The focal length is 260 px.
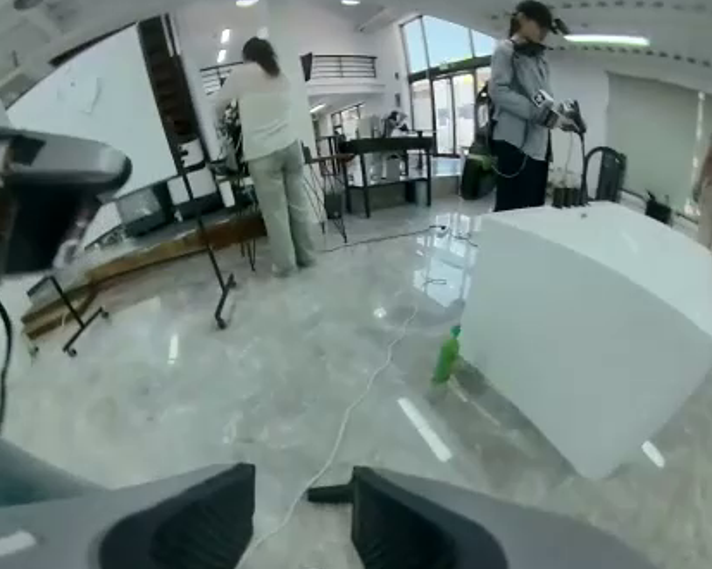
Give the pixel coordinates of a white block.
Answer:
(592, 331)

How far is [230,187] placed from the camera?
2556 mm

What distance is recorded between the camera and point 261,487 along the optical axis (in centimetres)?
55.6

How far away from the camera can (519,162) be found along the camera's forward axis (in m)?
1.295

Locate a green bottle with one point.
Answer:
(449, 356)

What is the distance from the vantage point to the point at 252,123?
1300 mm

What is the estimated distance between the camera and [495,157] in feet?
4.607

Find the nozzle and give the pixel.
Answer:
[328,493]
